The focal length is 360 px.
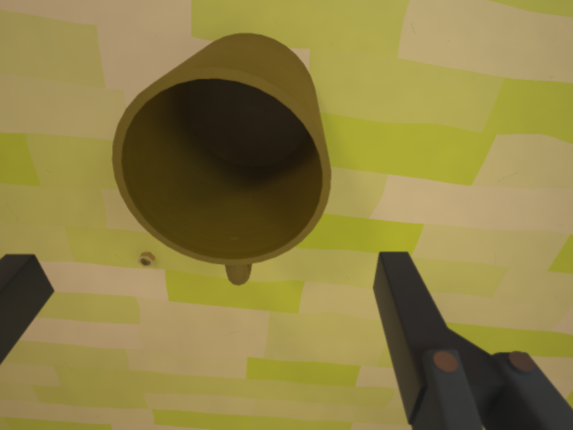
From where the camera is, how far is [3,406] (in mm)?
368

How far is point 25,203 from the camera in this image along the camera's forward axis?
0.784 ft

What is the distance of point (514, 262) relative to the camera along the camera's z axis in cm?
25.8

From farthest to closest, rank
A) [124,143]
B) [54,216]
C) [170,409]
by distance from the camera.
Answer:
[170,409] > [54,216] > [124,143]

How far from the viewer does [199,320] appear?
11.64 inches

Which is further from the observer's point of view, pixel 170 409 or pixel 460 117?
pixel 170 409

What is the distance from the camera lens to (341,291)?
0.276 m

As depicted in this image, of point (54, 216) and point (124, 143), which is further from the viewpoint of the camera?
point (54, 216)

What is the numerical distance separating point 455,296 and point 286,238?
0.644ft

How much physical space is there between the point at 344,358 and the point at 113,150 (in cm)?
27.3

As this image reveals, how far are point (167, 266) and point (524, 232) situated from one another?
0.832 feet

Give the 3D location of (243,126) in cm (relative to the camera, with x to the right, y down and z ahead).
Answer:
(-2.4, -5.0, 20.4)

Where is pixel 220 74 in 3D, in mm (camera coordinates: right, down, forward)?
(-19, -41, 106)

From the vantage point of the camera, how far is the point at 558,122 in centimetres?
20.3

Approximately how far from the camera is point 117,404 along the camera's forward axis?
36.4 cm

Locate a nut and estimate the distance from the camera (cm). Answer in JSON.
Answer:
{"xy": [144, 261], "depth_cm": 26.1}

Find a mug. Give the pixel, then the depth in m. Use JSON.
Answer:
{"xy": [227, 155], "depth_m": 0.214}

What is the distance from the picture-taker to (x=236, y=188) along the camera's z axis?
0.192 metres

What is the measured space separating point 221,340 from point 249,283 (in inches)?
2.83
